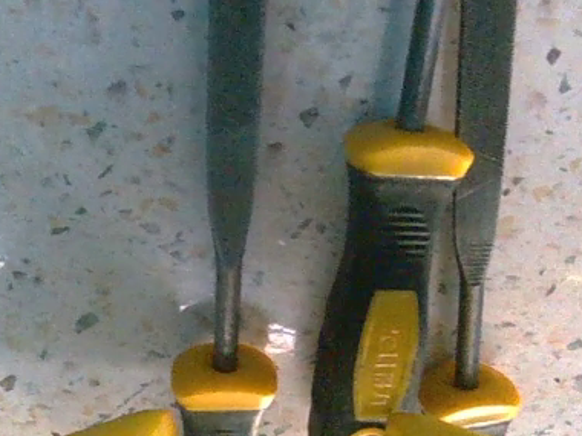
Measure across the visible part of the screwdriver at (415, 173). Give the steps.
Physical span ≈ 1.5 cm
Edges: (346, 157), (454, 183)
Span in pixels = sqrt((454 - 346)^2 + (183 - 157)^2) = 111 px
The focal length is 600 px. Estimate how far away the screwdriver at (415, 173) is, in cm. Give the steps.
Distance from the camera = focal length * physical span / span in pixels = 600 * 1.5 / 111 = 8.1 cm
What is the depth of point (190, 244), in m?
0.093
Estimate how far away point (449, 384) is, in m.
0.104
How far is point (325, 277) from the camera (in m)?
0.098
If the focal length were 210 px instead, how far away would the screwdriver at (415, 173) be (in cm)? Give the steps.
Distance from the camera = focal length * physical span / span in pixels = 210 * 1.5 / 111 = 2.8 cm
